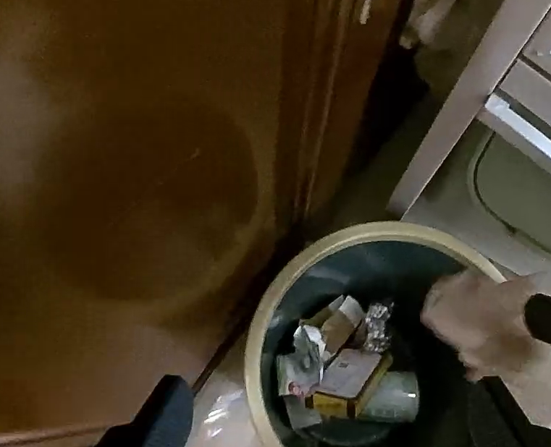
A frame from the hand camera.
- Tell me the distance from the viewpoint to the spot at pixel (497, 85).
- 208 mm
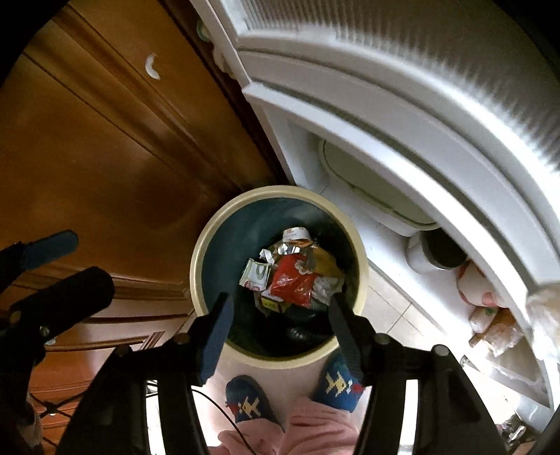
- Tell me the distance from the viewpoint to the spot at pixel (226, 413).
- 439 mm
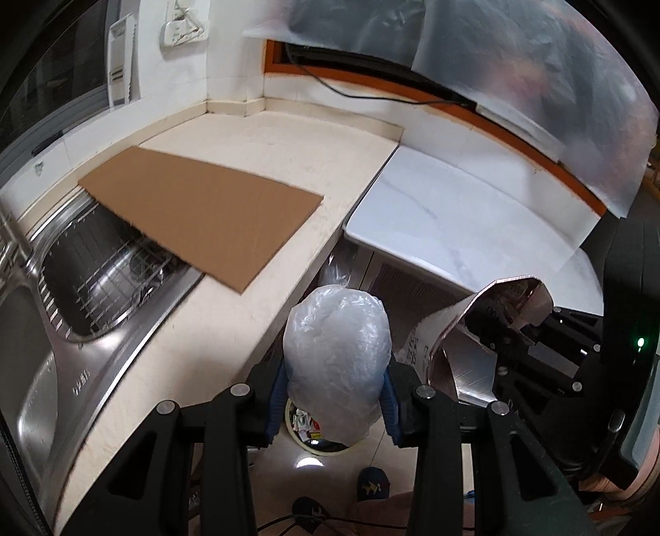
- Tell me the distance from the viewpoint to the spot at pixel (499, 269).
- 303 mm
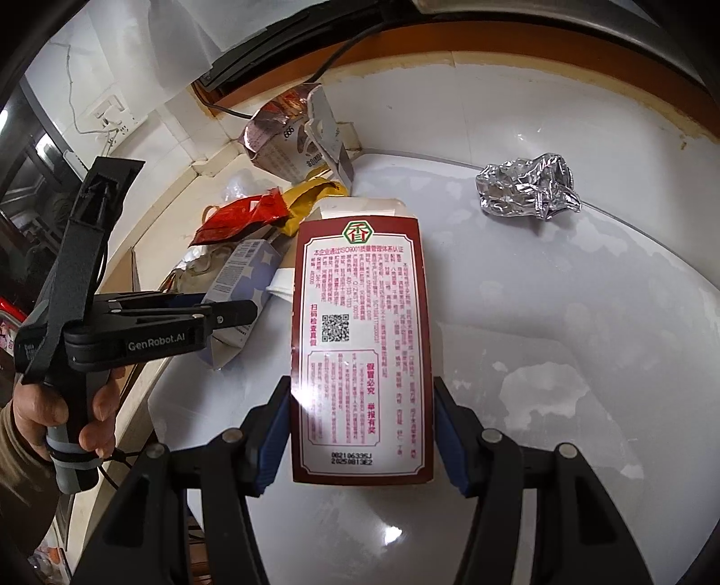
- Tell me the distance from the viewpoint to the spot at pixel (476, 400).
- 131 mm
